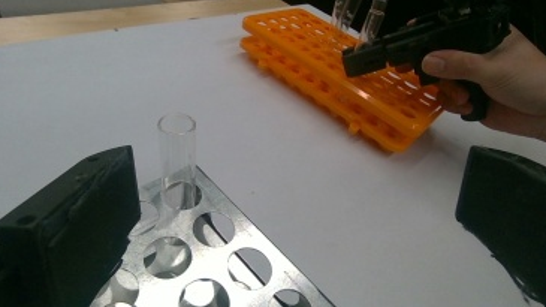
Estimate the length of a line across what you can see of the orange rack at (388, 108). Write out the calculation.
Real span ≈ 24.0 cm
Edges: (243, 19), (425, 129)
Span in pixels = √((425 - 243)² + (129 - 19)²) = 213 px
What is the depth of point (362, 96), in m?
0.327
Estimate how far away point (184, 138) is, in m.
0.131
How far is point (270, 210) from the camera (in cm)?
25.4
